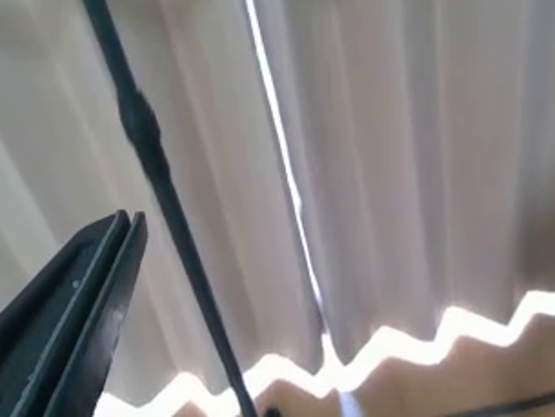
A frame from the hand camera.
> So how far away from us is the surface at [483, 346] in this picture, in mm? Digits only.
1293
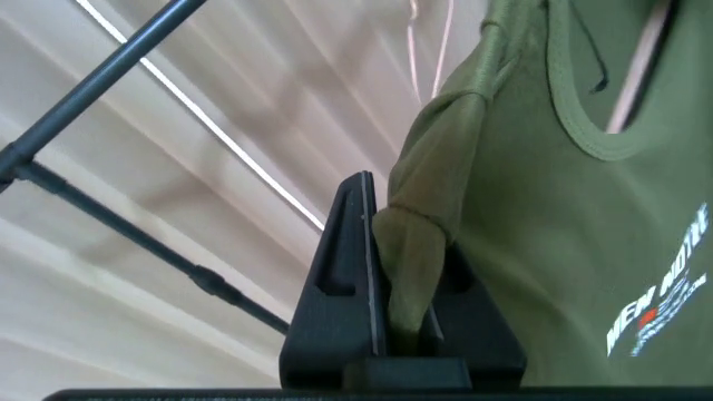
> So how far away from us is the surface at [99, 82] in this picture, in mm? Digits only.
354
